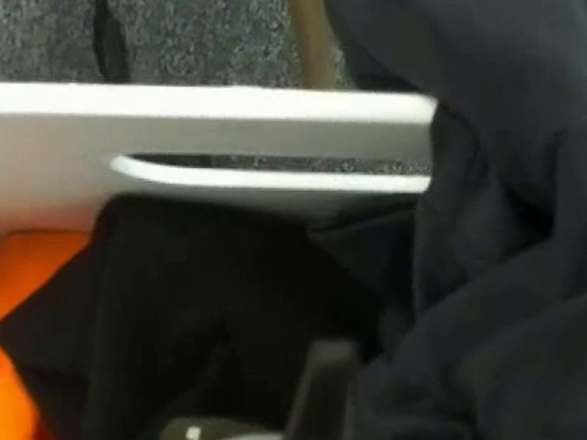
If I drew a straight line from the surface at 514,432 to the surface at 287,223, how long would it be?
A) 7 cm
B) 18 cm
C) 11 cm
C)

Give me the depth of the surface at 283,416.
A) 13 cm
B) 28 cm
B)

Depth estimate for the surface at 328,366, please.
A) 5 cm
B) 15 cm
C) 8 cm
B)

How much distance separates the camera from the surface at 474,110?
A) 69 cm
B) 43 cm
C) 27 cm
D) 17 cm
D)

